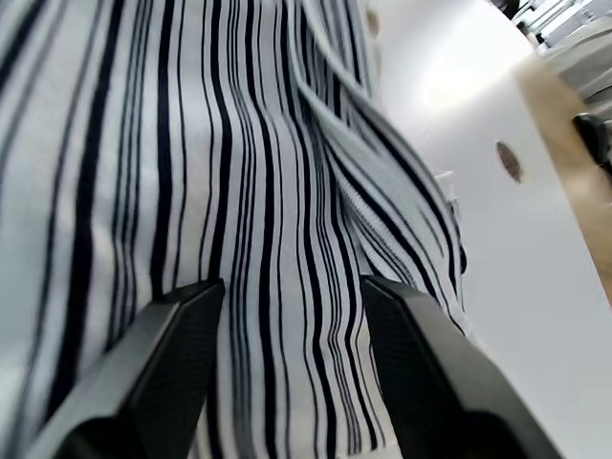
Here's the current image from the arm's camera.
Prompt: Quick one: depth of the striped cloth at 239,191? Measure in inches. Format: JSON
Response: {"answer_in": 4.8}

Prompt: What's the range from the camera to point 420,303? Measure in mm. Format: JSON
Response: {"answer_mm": 73}

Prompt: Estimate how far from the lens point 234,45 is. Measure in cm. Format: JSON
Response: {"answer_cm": 14.2}

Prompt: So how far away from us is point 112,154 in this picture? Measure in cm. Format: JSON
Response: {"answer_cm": 10.3}

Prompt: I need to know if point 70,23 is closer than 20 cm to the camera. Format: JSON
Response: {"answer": true}

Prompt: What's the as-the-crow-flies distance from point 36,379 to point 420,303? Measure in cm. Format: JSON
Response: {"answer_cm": 10.5}

